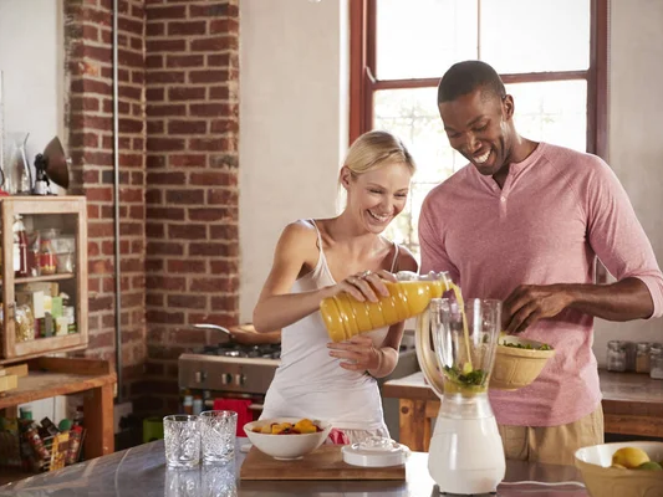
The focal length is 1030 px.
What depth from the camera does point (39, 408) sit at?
4.41 meters

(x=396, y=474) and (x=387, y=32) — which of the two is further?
(x=387, y=32)

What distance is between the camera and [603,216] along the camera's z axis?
92.6 inches

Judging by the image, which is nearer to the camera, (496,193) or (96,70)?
(496,193)

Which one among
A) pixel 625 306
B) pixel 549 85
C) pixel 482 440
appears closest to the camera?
pixel 482 440

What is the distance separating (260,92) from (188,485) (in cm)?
298

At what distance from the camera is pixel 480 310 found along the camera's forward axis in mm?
1869

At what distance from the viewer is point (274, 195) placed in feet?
15.5

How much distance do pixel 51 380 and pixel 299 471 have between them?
2.11 m

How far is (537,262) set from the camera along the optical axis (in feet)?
7.77

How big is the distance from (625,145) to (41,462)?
2.58 metres

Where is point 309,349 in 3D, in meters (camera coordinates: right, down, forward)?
(-0.06, 0.25, 2.57)

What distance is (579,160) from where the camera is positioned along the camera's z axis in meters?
2.39

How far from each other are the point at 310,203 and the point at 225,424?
258 cm

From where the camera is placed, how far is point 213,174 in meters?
4.79

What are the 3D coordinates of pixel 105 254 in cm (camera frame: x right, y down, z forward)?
(-102, 3, 463)

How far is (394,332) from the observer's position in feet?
8.73

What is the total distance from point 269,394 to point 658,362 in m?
1.88

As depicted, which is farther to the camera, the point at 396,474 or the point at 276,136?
the point at 276,136

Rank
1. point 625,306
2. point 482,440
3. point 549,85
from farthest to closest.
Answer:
point 549,85 > point 625,306 > point 482,440

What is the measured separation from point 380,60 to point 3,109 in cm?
165

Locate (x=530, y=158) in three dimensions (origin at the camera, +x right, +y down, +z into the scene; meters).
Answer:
(0.48, -0.22, 2.45)

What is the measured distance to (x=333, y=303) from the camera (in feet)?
6.77
